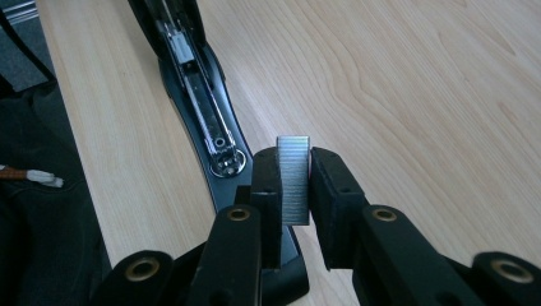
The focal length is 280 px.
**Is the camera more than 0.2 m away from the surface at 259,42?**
yes

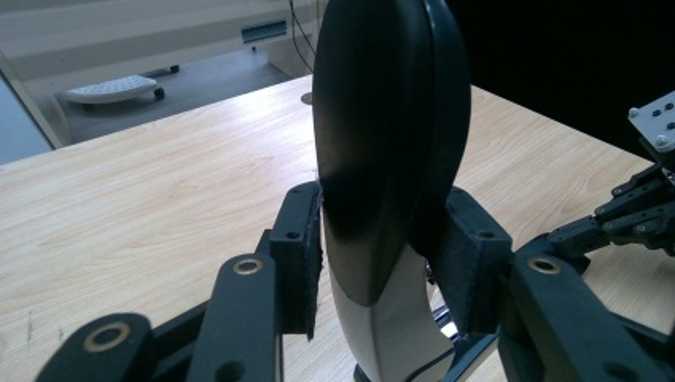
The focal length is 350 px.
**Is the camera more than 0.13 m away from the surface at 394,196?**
no

